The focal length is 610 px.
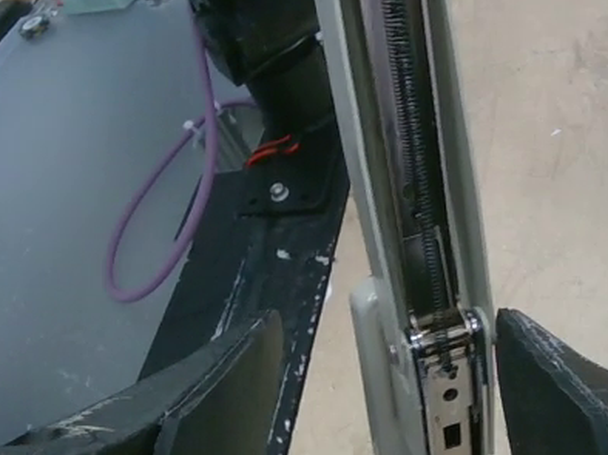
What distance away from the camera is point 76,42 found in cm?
77.9

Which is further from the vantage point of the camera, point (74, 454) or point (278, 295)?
point (278, 295)

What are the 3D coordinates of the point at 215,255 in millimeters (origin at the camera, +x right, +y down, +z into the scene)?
(-60, 20, 433)

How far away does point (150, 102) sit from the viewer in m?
0.613

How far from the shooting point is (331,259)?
395mm

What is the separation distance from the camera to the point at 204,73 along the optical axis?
495 millimetres

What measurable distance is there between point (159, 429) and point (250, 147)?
432 mm

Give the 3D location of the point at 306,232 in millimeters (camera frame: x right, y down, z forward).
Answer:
(3, 3, 417)

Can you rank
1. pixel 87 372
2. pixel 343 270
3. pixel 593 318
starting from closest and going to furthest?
1. pixel 593 318
2. pixel 343 270
3. pixel 87 372

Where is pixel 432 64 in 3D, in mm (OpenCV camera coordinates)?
(23, -29, 108)

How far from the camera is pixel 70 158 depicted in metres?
0.603

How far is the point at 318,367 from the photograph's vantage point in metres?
0.349

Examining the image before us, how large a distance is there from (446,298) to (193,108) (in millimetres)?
486

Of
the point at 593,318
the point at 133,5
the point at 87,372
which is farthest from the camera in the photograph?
the point at 133,5

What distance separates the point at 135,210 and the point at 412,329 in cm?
41.8

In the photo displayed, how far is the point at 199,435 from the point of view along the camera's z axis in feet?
0.290

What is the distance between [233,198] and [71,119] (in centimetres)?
27.6

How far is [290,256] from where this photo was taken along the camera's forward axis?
40.8cm

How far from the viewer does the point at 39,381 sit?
42.6 centimetres

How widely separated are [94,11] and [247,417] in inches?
32.01

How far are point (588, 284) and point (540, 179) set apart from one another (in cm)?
8.4

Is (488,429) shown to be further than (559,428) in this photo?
Yes
